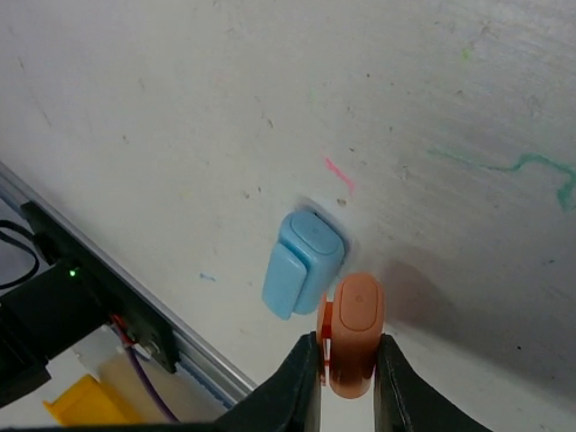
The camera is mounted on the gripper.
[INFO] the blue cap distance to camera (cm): 14.7
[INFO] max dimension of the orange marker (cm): 3.8
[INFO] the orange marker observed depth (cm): 12.8
